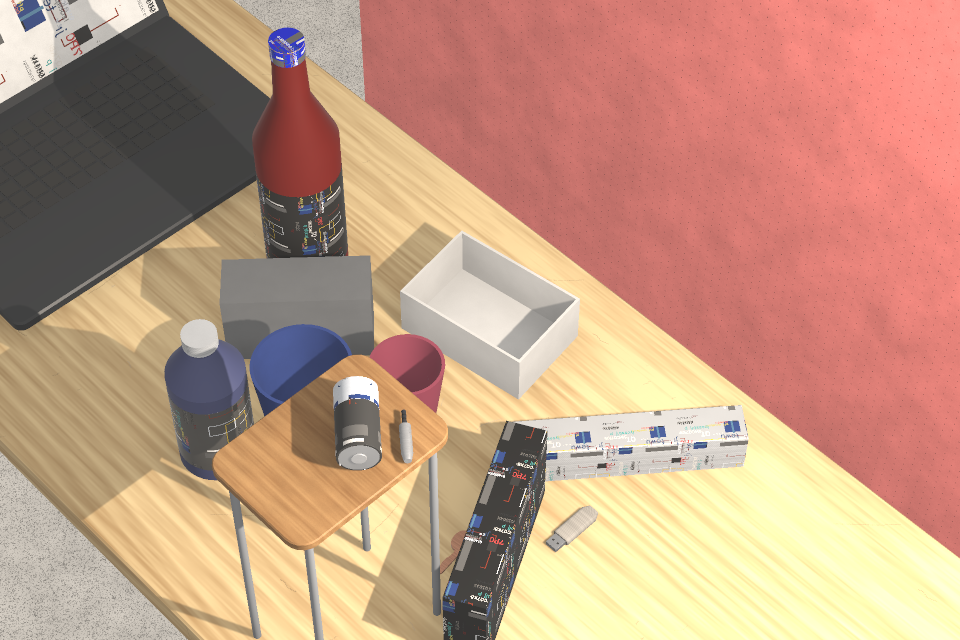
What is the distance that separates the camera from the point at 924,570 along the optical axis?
67.47 inches

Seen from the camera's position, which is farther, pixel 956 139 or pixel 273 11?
pixel 273 11

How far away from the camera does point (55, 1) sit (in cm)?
203.5

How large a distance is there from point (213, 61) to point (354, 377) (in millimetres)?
693

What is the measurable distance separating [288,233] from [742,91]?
1.636 ft

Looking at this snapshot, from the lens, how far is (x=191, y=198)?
6.422ft

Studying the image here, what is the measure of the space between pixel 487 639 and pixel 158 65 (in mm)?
755

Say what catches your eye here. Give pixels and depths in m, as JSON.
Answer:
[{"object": "block", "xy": [297, 299], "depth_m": 1.791}, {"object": "laptop", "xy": [107, 142], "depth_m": 2.002}]

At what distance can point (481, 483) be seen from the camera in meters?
1.77

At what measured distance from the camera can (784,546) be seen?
5.670 feet

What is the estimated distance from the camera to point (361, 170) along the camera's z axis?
2.00 metres

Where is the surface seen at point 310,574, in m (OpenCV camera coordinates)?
(-0.123, 0.184, 1.474)

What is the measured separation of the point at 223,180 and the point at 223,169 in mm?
15

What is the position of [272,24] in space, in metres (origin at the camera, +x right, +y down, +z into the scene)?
(-0.328, -0.467, 3.219)

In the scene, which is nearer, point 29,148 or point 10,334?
point 10,334

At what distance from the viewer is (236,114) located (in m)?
2.03

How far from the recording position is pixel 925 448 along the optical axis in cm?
212.7
